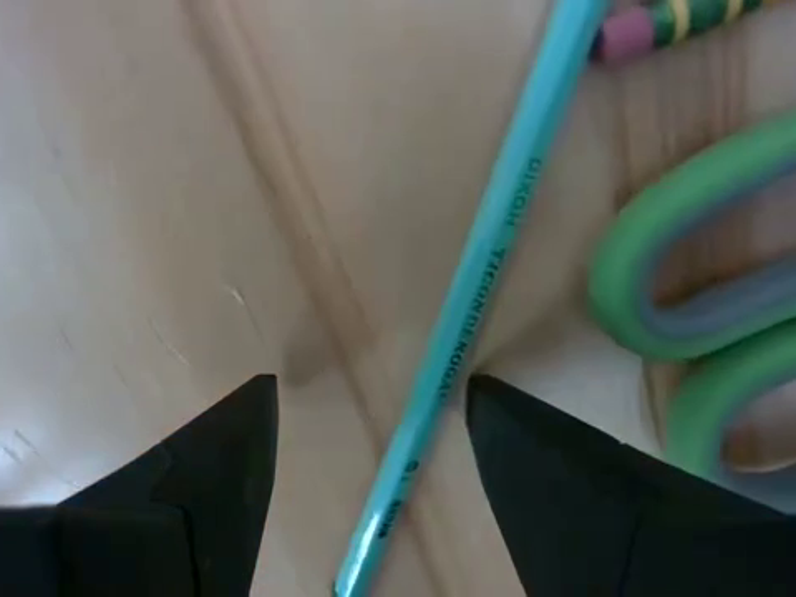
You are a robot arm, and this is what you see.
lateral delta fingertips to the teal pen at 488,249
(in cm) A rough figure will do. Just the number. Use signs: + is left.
-2

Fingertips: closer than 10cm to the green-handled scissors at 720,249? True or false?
true

